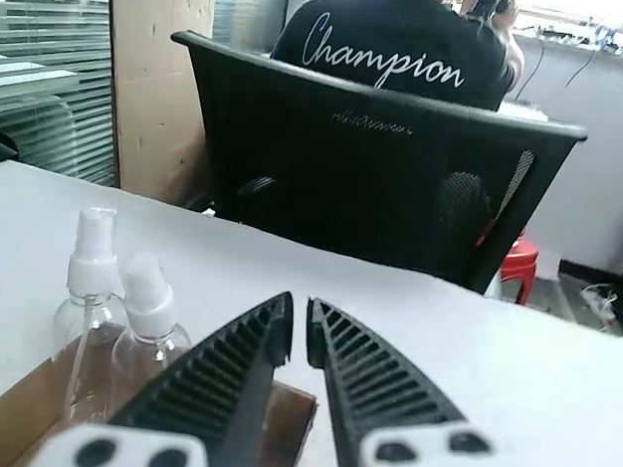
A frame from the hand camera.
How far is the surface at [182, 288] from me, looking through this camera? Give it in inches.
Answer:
16.3 in.
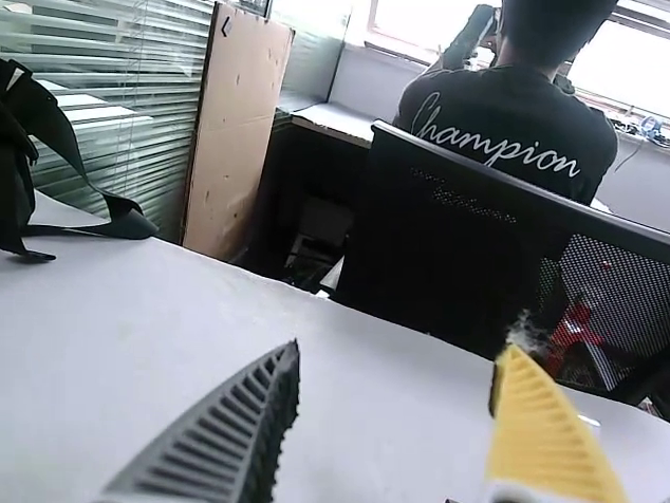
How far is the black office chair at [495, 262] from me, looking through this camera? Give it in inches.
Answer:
23.5 in.
